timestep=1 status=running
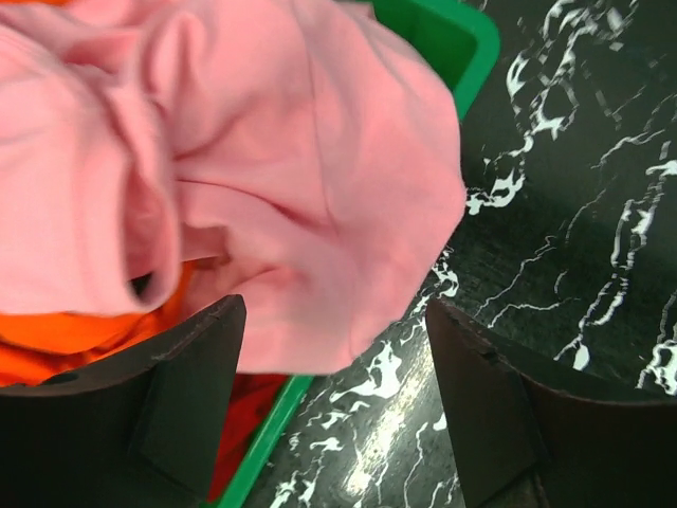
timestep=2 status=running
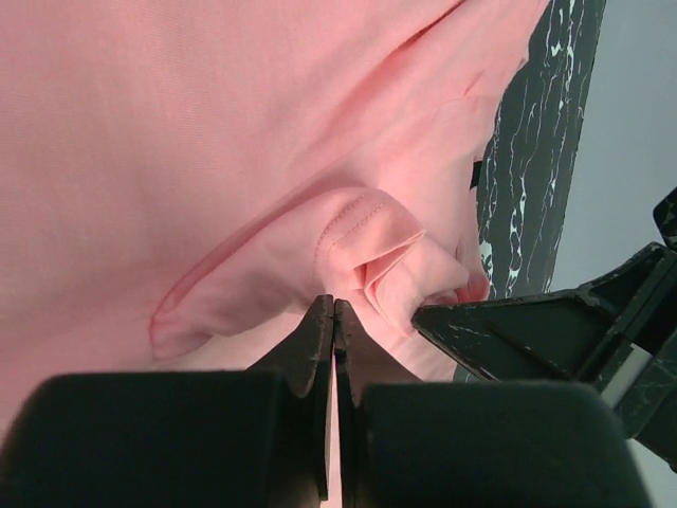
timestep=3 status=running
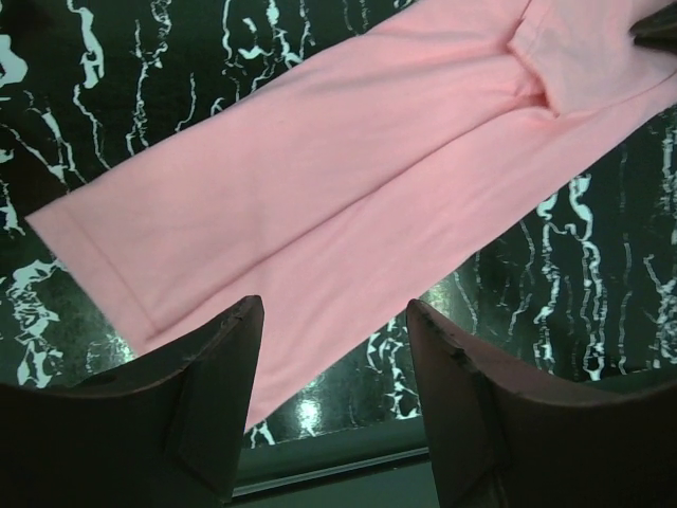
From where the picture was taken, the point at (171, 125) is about 29.4 cm away.
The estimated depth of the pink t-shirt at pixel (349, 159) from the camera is 32.9 cm.
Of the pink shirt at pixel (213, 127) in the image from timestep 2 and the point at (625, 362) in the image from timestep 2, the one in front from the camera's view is the pink shirt at pixel (213, 127) in the image from timestep 2.
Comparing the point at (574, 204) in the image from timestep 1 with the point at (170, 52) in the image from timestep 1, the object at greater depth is the point at (574, 204) in the image from timestep 1.
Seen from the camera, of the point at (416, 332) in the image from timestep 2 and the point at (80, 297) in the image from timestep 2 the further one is the point at (416, 332) in the image from timestep 2.
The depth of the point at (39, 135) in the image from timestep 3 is 27.2 cm.
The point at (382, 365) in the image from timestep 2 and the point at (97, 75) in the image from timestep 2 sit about 9.2 cm from each other.
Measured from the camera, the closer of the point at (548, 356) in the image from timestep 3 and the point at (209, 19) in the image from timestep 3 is the point at (209, 19) in the image from timestep 3.
